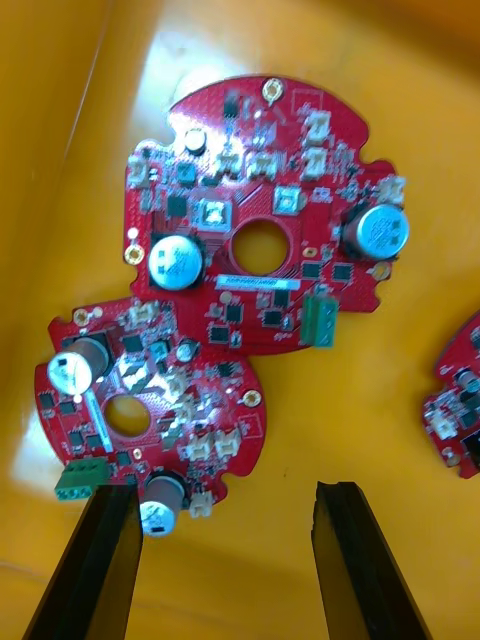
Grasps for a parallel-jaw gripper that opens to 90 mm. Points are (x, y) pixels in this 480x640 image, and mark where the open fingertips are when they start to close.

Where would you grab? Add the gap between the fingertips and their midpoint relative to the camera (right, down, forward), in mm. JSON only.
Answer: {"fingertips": [[145, 399], [220, 386]], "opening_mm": 29, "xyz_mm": [-18, 30, 145]}

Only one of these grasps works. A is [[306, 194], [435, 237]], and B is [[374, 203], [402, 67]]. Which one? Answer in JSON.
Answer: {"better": "A", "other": "finger_hits_object"}

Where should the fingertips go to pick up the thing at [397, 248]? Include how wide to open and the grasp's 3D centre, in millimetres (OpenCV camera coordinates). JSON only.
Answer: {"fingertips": [[316, 201], [424, 234]], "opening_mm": 38, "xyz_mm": [46, -30, 128]}

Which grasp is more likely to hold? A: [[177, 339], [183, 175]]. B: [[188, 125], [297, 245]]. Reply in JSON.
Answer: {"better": "A", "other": "misses"}

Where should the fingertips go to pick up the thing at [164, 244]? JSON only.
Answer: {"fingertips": [[150, 208], [207, 311]]}

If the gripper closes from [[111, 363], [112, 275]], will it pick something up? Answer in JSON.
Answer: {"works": false, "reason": "finger_hits_object"}

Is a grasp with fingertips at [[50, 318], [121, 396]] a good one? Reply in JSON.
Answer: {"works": true}

